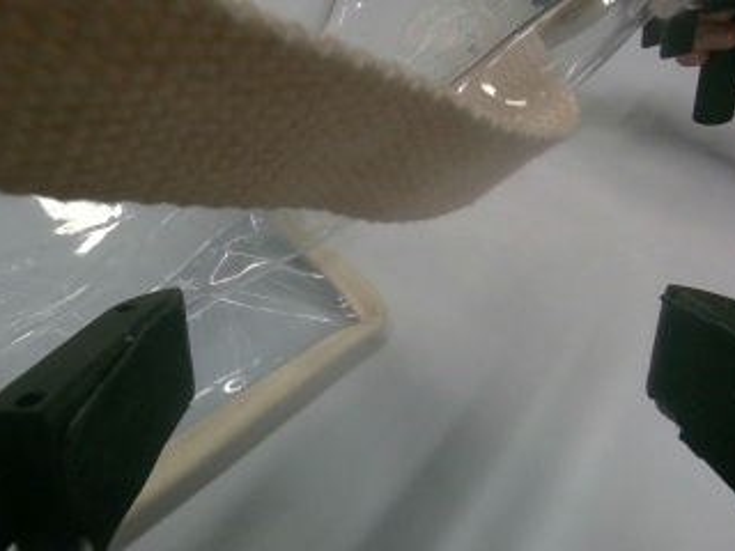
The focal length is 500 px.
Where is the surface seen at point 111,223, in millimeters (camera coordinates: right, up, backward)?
(-96, 19, -187)

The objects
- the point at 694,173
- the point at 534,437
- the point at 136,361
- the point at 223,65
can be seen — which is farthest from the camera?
the point at 694,173

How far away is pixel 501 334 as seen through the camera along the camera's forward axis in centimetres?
19.1

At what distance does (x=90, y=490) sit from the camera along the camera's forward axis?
59mm

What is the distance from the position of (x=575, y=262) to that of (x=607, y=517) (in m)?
0.115

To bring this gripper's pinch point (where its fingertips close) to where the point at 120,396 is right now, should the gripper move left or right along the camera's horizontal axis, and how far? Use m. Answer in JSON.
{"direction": "left", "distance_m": 0.043}

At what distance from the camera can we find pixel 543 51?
4.44 inches

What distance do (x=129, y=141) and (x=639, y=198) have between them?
0.296m

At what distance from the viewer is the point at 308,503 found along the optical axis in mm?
135

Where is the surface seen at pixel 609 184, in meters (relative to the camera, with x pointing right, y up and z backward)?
(0.139, 0.052, -0.283)

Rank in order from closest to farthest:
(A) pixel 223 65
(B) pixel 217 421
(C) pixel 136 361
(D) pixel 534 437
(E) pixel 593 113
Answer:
(A) pixel 223 65, (C) pixel 136 361, (B) pixel 217 421, (D) pixel 534 437, (E) pixel 593 113

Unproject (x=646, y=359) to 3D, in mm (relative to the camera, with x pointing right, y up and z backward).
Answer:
(110, -33, -196)

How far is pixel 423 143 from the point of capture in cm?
5.7

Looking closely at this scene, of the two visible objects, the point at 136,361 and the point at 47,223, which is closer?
the point at 136,361

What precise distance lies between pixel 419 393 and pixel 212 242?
9.3 cm

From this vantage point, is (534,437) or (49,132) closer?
(49,132)

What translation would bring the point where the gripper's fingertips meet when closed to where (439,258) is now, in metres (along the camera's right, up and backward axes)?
(0.020, 0.014, -0.101)

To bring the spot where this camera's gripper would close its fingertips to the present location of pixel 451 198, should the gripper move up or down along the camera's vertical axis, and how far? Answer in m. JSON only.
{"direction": "up", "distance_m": 0.018}

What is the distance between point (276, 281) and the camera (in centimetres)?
18.1

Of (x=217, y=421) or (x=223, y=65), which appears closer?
(x=223, y=65)

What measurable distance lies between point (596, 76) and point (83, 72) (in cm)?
44.0

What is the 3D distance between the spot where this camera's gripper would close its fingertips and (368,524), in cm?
6.5

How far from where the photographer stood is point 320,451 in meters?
0.145

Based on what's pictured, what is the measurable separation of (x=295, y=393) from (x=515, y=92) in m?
0.102

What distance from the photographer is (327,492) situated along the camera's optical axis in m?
0.138

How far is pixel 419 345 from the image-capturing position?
0.587 feet
